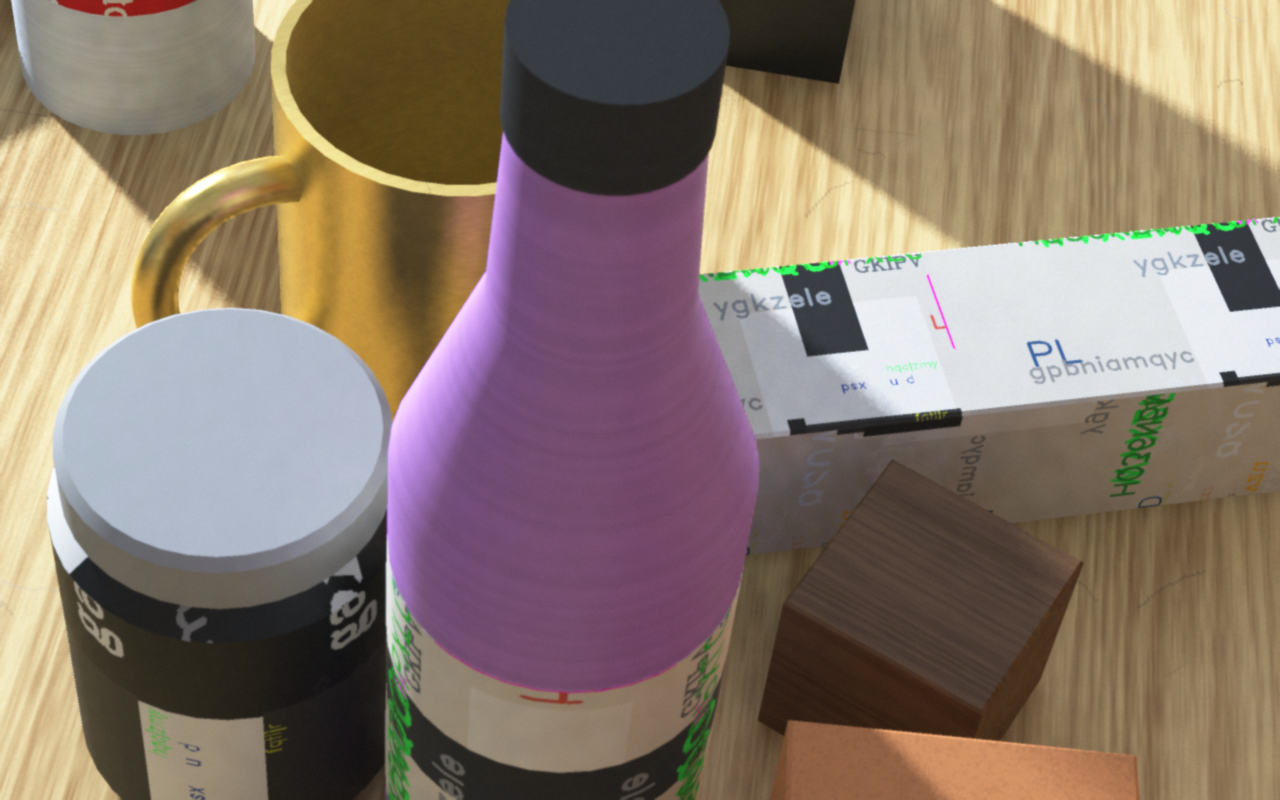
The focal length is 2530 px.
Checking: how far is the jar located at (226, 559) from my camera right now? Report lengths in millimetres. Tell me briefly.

About 440 mm from the camera.

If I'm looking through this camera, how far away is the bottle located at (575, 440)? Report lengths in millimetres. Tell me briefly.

It's roughly 373 mm from the lens.

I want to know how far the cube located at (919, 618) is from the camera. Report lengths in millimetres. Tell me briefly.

The cube located at (919, 618) sits about 506 mm away.

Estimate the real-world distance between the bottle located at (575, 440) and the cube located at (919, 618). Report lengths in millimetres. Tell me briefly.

Roughly 153 mm.

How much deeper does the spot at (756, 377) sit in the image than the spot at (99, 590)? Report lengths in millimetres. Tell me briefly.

It's 89 mm farther away.

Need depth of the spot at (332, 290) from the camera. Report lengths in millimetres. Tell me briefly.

It's about 539 mm away.

